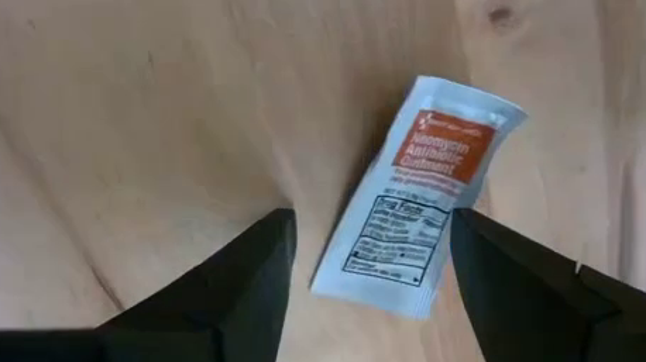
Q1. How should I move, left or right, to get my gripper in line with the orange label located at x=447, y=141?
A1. Right

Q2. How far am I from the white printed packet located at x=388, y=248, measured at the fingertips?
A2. 0.5 cm

